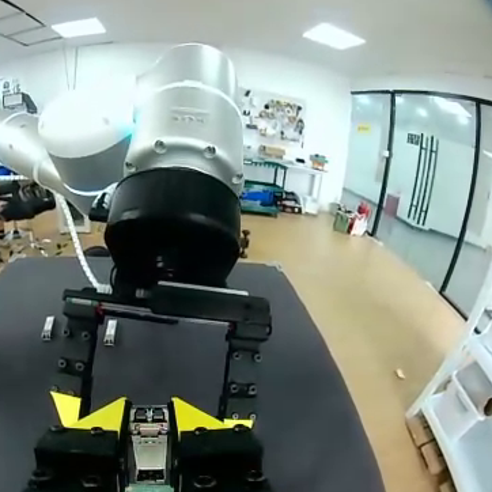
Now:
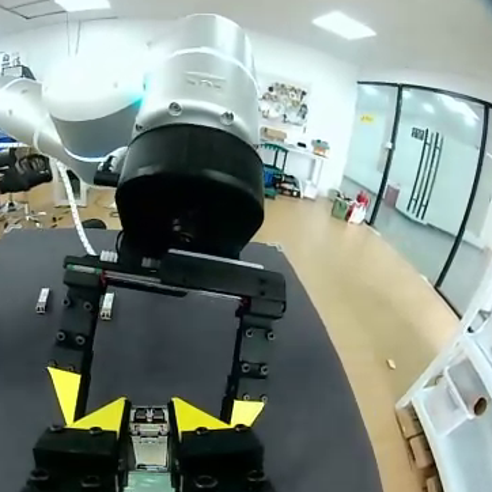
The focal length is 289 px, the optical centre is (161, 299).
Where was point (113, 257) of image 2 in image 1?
[108, 290]
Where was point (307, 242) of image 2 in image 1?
[310, 258]
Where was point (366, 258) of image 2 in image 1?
[369, 270]
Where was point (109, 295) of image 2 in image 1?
[112, 322]
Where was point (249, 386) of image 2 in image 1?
[237, 406]
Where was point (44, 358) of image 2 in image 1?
[46, 383]
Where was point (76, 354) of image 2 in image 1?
[76, 379]
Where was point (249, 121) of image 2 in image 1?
[231, 152]
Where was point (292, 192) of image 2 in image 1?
[294, 208]
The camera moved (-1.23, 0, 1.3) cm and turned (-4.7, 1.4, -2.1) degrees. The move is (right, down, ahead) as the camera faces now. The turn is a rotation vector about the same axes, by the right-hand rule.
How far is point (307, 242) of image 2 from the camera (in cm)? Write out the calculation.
Same point in image 1: (310, 258)
Lens distortion: too large to triangulate
Depth by eye ≈ 237.7 cm
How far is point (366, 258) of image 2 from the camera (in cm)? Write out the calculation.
Same point in image 1: (369, 270)
Lens distortion: too large to triangulate
Depth by eye ≈ 225.6 cm
